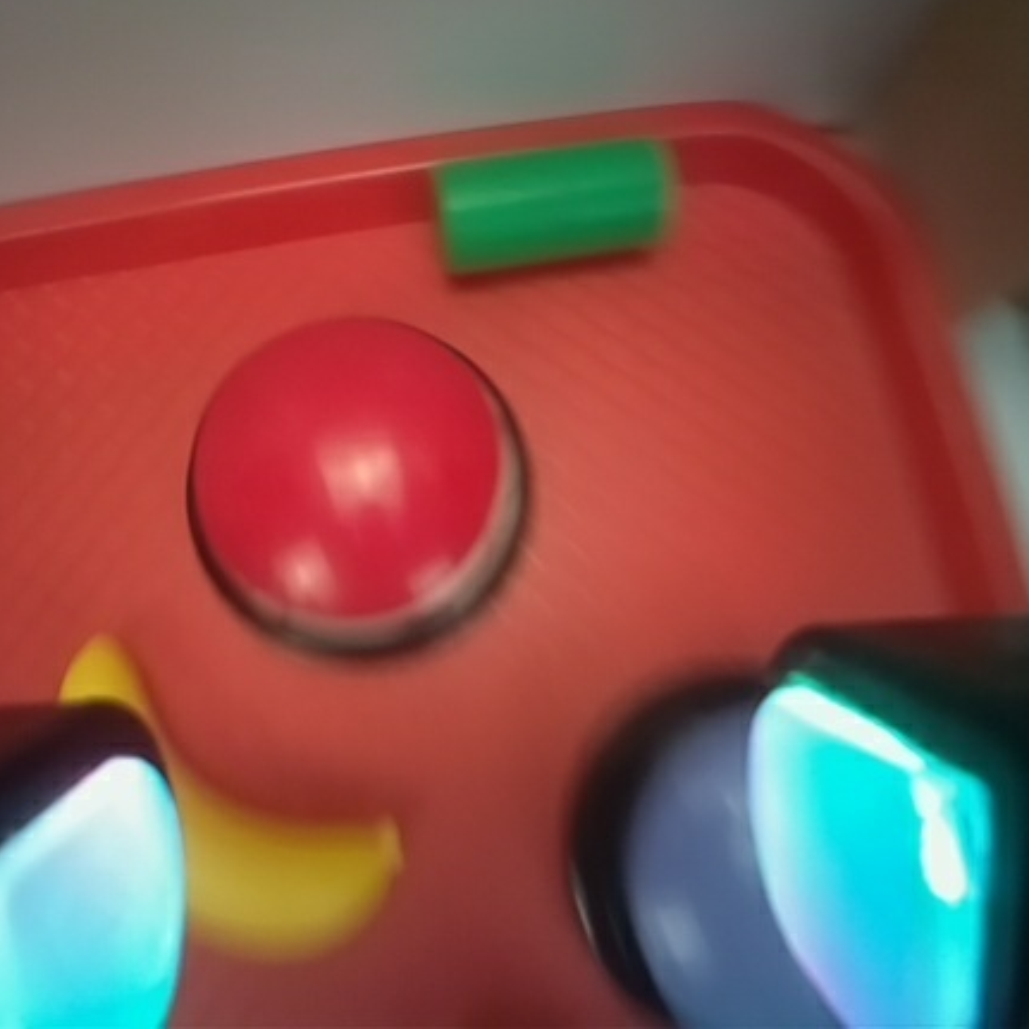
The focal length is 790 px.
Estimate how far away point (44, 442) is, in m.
0.209
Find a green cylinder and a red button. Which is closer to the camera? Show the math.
Green cylinder: at (550, 206), depth ≈ 20.3 cm
Red button: at (354, 476), depth ≈ 17.4 cm
Depths: 17.4 < 20.3
Closer to the camera: red button
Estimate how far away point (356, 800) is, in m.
0.193
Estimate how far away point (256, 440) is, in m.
0.180
